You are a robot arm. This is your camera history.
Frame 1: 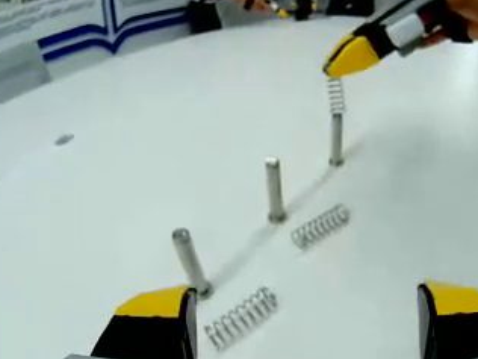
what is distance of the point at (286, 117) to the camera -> 45.7 cm
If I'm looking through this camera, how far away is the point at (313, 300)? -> 20.6 cm
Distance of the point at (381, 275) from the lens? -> 21.1 cm
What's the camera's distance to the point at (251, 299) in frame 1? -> 20.7 cm
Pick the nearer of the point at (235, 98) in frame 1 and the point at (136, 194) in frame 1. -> The point at (136, 194) in frame 1
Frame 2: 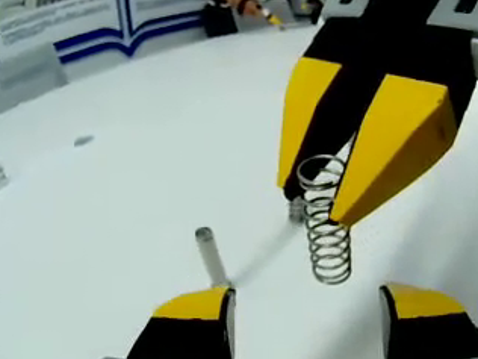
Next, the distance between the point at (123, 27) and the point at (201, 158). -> 217.3 cm
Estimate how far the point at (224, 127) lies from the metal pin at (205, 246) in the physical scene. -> 29.5 cm
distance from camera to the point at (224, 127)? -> 46.7 cm
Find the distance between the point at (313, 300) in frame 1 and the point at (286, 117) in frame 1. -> 30.6 cm
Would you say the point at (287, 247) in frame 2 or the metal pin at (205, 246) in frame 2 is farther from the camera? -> The point at (287, 247) in frame 2
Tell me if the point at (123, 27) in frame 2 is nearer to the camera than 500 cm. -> Yep
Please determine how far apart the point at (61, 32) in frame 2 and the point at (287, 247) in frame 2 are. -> 222.7 cm
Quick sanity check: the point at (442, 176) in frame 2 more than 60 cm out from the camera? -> Nope
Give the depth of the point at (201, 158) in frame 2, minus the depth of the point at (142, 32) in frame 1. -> -188.1 cm
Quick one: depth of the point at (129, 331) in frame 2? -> 20.5 cm
